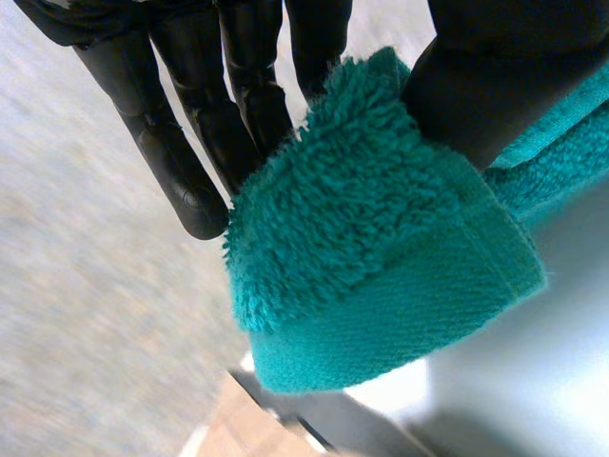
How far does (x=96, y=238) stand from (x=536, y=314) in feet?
1.823

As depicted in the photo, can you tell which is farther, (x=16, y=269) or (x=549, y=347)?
(x=16, y=269)

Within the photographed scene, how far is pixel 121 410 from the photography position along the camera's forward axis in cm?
56.3

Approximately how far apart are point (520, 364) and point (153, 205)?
0.521 meters

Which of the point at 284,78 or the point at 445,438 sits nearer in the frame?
the point at 445,438

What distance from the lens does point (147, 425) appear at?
577mm

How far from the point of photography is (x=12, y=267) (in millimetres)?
511

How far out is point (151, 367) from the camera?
0.580m

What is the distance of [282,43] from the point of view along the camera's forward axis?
66.2cm

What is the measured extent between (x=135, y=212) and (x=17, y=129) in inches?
7.37

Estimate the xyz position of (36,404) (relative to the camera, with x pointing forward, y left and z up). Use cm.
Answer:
(52.2, 37.9, -24.3)

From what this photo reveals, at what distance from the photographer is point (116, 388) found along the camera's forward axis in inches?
22.07

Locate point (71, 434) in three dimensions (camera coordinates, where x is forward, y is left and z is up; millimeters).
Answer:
(538, 340, -295)

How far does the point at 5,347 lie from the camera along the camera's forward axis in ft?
1.666

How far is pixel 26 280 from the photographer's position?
1.695 feet

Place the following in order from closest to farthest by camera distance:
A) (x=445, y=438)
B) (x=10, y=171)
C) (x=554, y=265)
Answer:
(x=445, y=438)
(x=554, y=265)
(x=10, y=171)

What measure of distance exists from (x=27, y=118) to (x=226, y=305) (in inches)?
15.58

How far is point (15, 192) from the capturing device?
1.679 feet

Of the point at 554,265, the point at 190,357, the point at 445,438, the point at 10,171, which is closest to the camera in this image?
the point at 445,438

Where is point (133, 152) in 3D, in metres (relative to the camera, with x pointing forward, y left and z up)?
(0.570, 0.263, 0.121)

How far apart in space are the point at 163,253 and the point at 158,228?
0.041 metres

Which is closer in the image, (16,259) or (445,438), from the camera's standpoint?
(445,438)

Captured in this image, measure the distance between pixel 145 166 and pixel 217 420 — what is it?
15.06 inches
